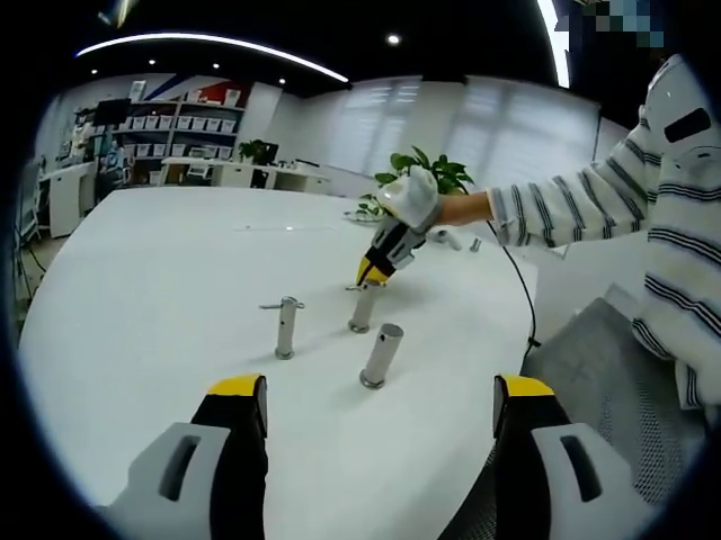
(1) How much further away from here is the point at (419, 83) than the striped sleeve seen at (563, 207)?
Solution: Around 2307 millimetres deeper.
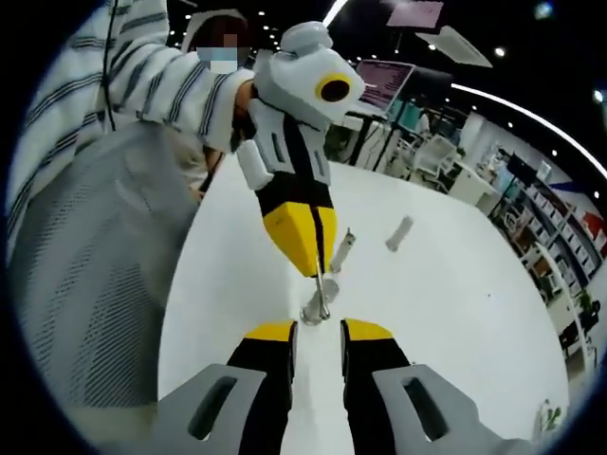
(2) How much further away from here is the point at (376, 309) than the point at (396, 367)?
Solution: Around 179 millimetres deeper.
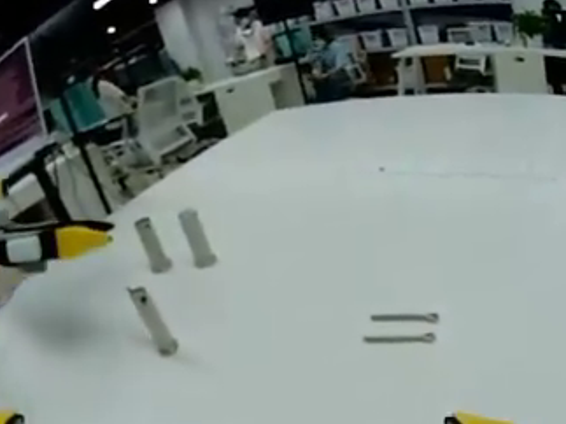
(3) How much further away from here is the point at (451, 35) than the loose cotter pins seen at (402, 339)?
Solution: Around 3728 millimetres deeper.
